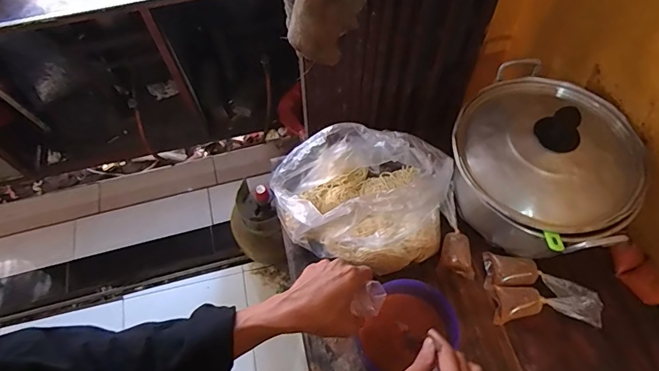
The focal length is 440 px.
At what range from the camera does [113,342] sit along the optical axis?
40.7cm

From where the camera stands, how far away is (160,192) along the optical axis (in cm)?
193.7

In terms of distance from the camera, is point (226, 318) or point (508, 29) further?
point (508, 29)

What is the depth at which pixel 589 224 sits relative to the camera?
56.1cm

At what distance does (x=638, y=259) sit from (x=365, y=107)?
55.2cm

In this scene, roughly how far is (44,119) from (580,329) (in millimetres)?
1971

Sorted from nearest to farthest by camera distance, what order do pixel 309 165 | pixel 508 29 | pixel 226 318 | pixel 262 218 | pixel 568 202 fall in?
pixel 226 318 < pixel 568 202 < pixel 309 165 < pixel 508 29 < pixel 262 218

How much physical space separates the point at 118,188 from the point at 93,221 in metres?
0.267

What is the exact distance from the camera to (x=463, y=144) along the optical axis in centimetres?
64.0

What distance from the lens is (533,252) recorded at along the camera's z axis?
645 mm

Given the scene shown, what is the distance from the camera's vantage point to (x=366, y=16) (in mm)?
728

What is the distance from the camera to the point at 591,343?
2.060ft

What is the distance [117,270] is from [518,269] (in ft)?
4.386

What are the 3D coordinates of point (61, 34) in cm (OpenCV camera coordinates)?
(-106.2, -60.0, 174.8)

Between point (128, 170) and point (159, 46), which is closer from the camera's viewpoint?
point (159, 46)

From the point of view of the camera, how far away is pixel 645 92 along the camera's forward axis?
0.596 m

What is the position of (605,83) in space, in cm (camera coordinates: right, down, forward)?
(41.6, -15.4, 66.6)

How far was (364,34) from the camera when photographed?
765mm

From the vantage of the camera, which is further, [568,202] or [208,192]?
[208,192]

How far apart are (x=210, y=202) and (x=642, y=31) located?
142.5cm

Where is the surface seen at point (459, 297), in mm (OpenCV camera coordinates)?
(195, 168, 661)

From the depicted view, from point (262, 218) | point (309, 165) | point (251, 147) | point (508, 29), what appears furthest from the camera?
point (251, 147)

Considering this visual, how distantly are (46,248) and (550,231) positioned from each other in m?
1.698
